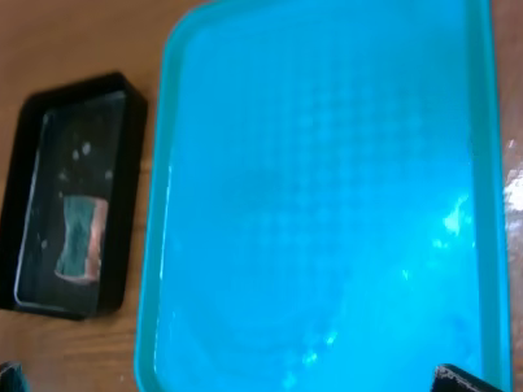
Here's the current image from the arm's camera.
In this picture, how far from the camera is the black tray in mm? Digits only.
480
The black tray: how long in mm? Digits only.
273
